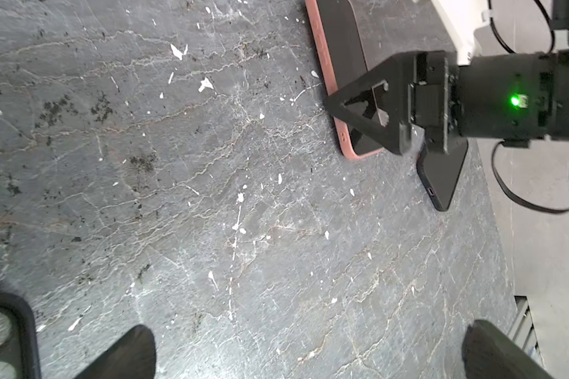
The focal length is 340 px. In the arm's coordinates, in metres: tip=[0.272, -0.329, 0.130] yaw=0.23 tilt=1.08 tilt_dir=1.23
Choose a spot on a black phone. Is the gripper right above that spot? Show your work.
Black phone: at (438, 167)
Where the gripper would land: (150, 325)
Gap right in the picture ≈ 0.325 m
Gap up in the picture ≈ 0.155 m
Picture right, in the arm's axes = (cos(yaw), sin(yaw)) = (cos(0.23), sin(0.23)) = (0.974, 0.228)
Picture up, in the arm's axes = (-sin(yaw), cos(yaw)) = (-0.228, 0.974)
Move = gap right × picture right + gap up × picture up = 0.325 × (0.974, 0.228) + 0.155 × (-0.228, 0.974) = (0.281, 0.225) m
New position = tip + move = (0.272, -0.329) + (0.281, 0.225) = (0.553, -0.104) m
Length of the move = √(0.281² + 0.225²) = 0.360 m
Lined up (within 0.02 m)? 0.360 ≥ 0.02, so no
